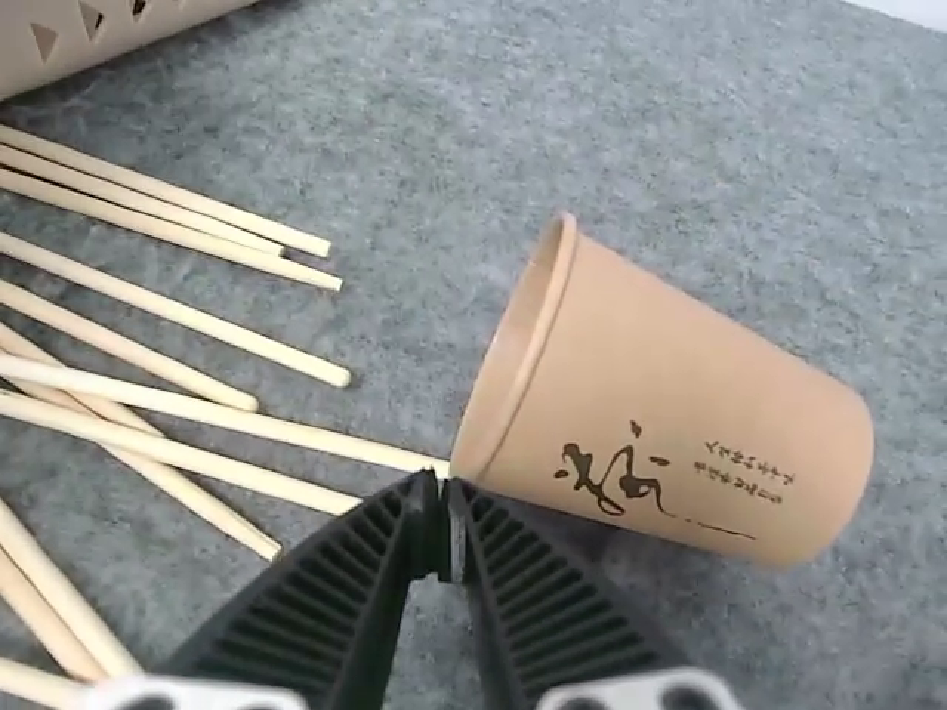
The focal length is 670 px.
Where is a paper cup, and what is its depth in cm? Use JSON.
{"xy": [666, 416], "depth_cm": 12.7}
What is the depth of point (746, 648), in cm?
15.9
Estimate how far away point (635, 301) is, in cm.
13.0
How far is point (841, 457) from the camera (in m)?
0.132
